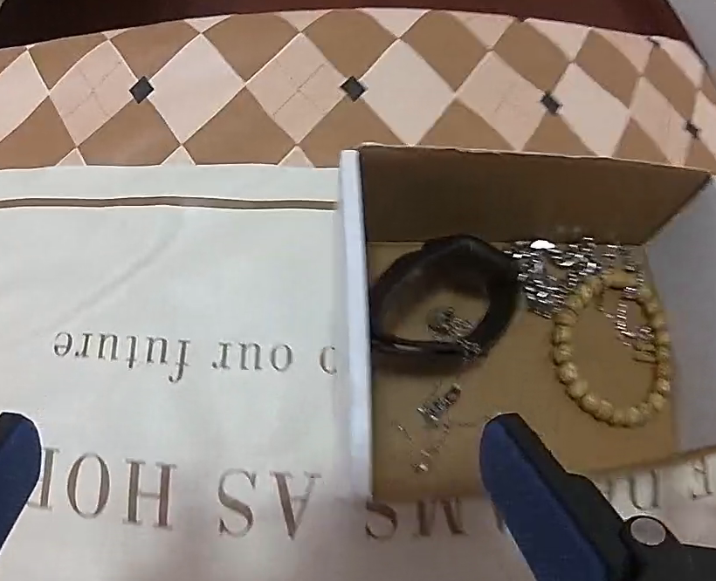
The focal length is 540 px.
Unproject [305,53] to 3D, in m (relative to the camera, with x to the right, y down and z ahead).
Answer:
(-0.027, -0.139, 0.293)

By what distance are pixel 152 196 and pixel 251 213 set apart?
5.2 cm

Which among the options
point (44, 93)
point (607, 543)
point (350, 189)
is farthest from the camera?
point (44, 93)

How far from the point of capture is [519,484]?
0.10 metres

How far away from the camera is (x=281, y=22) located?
0.30 meters

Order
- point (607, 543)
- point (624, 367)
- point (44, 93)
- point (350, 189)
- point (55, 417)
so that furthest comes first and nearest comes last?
point (44, 93) → point (624, 367) → point (55, 417) → point (350, 189) → point (607, 543)

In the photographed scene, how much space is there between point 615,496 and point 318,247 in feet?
0.62

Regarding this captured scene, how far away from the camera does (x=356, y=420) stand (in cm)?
15.4

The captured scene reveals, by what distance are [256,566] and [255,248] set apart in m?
0.14

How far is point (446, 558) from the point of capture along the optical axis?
0.683 ft

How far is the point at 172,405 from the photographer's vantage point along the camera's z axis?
21.8 centimetres

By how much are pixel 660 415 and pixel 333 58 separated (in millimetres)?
266

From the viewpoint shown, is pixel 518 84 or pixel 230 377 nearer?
pixel 230 377

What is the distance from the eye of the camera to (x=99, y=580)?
0.19 m

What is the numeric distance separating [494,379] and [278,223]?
12.5 cm

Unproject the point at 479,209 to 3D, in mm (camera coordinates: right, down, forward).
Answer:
(55, -35, 232)

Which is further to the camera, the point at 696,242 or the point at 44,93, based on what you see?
the point at 44,93

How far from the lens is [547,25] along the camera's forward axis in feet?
1.08

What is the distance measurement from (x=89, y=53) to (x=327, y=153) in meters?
0.17

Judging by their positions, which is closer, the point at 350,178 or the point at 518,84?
the point at 350,178

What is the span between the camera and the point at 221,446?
0.21m

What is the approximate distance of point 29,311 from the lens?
22.3 centimetres

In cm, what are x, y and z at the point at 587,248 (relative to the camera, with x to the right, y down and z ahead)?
(12.1, -2.0, 26.3)
